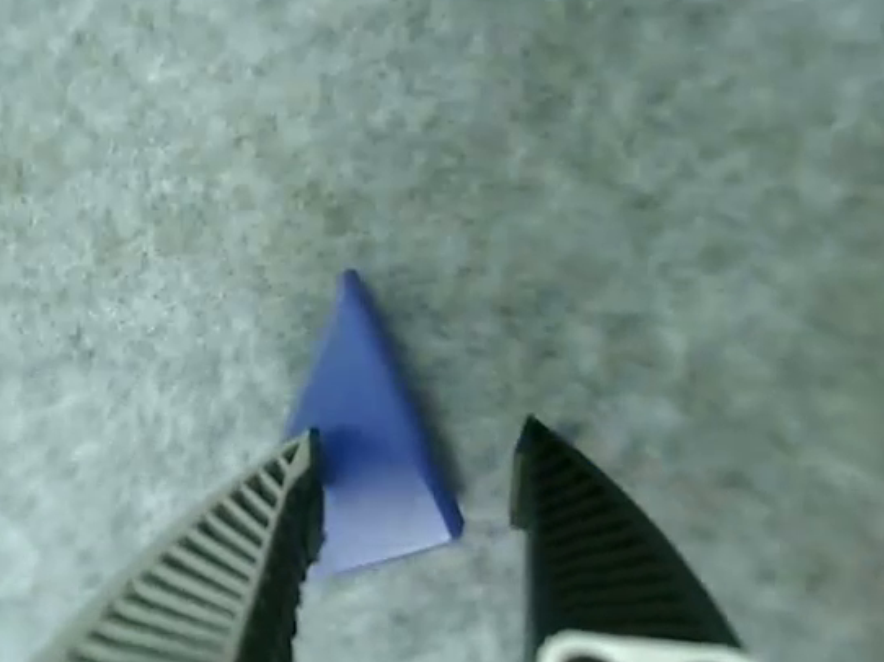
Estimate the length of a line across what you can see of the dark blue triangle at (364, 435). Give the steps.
Physical span ≈ 4.3 cm
Opposite edges: (335, 309), (393, 558)
Span in pixels = sqrt((393 - 335)^2 + (558 - 309)^2) = 256 px
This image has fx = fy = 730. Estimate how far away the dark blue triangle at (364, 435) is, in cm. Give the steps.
Depth = focal length * physical span / span in pixels = 730 * 4.3 / 256 = 12.3 cm
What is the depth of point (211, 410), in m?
0.134
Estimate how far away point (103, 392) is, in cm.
13.8
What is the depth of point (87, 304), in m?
0.135
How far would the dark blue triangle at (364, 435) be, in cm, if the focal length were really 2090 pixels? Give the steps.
Depth = focal length * physical span / span in pixels = 2090 * 4.3 / 256 = 35.1 cm
